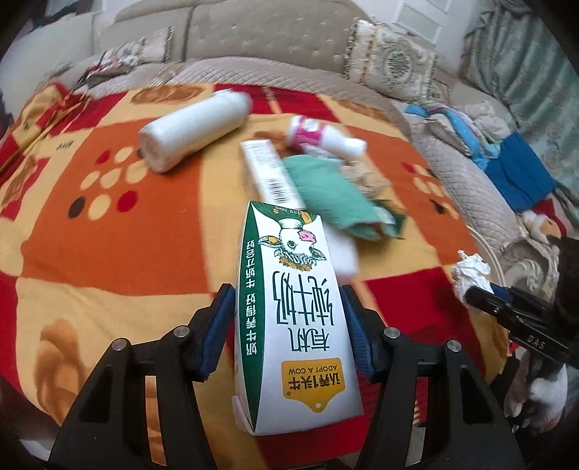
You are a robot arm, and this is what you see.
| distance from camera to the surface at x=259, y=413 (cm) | 6.4 |
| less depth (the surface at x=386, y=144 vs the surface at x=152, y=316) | surface at x=152, y=316 |
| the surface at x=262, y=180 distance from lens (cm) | 18.3 |
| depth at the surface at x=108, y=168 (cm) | 22.4 |
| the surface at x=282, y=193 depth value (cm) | 17.8 |
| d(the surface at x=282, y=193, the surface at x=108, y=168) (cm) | 25.4 |
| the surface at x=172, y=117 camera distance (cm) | 20.6 |
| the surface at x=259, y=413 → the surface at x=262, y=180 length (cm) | 16.5 |
